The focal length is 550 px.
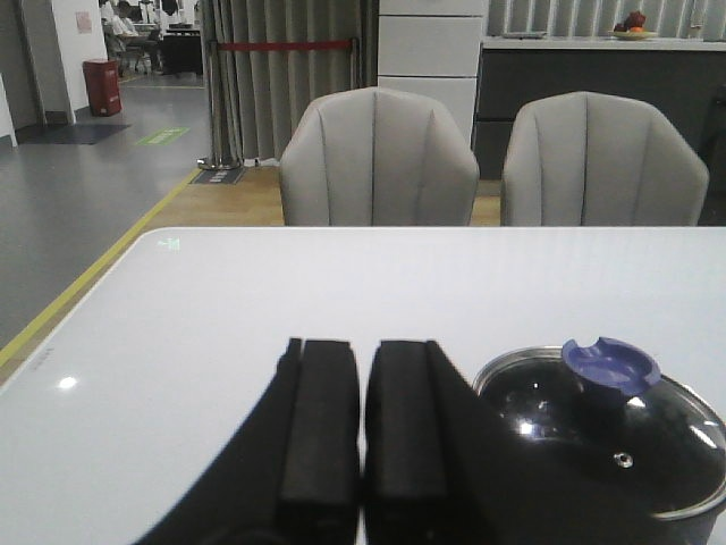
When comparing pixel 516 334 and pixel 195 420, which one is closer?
pixel 195 420

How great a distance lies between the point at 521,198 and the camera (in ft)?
4.240

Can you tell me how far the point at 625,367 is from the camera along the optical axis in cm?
37.9

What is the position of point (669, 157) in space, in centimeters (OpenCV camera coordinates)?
(70.7, -20.8, 129.7)

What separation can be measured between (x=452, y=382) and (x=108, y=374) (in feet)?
1.844

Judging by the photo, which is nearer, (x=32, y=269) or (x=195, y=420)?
(x=195, y=420)

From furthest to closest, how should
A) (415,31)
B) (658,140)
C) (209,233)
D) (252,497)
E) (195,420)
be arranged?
(415,31) → (658,140) → (209,233) → (195,420) → (252,497)

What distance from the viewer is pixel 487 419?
0.083 metres

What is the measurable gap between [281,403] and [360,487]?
0.064ft

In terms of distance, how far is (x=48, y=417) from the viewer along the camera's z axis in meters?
0.513

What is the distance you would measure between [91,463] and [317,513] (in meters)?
0.471

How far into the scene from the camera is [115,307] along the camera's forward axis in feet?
2.257

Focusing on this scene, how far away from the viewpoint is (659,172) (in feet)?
4.310

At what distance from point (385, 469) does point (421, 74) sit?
306.3 cm

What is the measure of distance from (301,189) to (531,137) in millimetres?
556

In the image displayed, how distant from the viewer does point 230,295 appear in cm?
72.7

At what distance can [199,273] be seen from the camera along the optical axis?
78.2 centimetres

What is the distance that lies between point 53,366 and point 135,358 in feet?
0.261

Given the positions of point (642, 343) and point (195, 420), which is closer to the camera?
point (195, 420)

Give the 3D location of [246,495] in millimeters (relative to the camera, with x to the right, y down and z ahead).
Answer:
(-14, 30, 68)

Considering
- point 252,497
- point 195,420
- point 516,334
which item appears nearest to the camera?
point 252,497

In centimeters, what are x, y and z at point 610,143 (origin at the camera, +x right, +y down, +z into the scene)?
(59.6, -25.0, 135.4)

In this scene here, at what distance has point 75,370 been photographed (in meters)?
0.575
